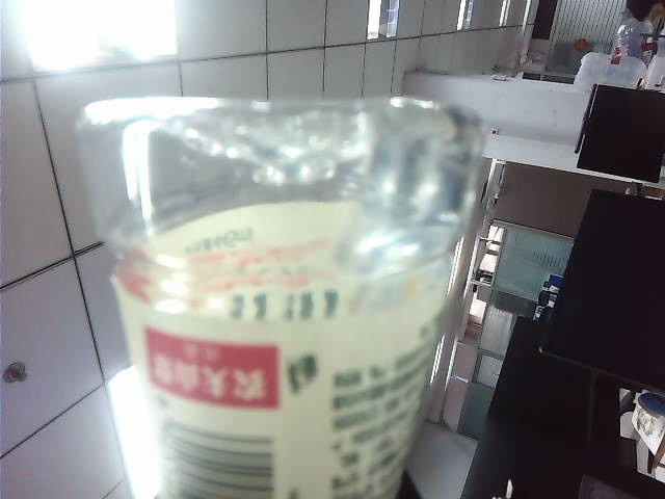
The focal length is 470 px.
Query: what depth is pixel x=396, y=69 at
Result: ~3.50 m
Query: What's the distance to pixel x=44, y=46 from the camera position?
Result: ~1.34 m
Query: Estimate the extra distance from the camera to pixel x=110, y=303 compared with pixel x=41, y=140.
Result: ~0.38 m
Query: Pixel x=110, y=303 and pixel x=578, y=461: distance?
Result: ~1.59 m
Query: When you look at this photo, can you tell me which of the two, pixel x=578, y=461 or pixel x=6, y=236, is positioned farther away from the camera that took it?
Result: pixel x=6, y=236
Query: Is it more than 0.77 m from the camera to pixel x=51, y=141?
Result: yes
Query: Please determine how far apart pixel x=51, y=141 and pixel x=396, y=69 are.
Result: ~2.65 m
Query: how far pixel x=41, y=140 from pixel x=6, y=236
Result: ~0.29 m
